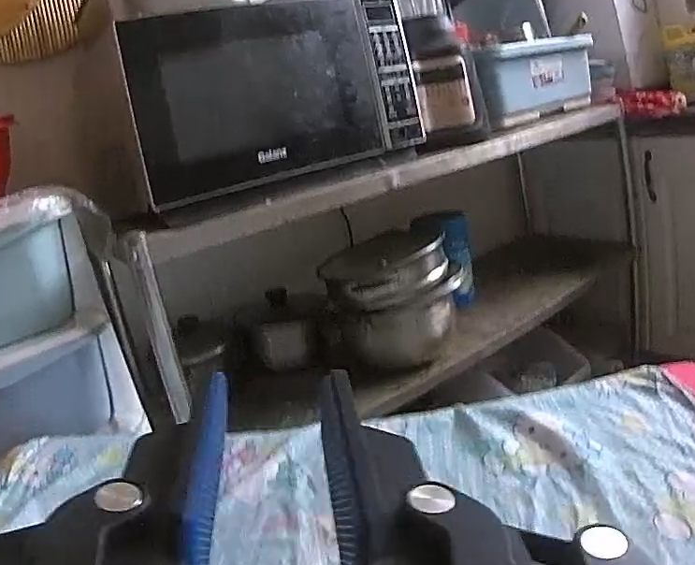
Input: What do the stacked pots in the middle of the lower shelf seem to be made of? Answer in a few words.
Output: Shiny silver metal
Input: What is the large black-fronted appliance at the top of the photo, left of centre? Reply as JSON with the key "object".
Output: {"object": "microwave"}
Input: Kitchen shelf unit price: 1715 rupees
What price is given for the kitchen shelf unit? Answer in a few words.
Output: 1715 rupees
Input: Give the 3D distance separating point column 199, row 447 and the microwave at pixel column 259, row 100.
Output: 72.4 cm or so.
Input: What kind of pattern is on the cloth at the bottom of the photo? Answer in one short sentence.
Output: The cloth is light blue with a colourful printed pattern.
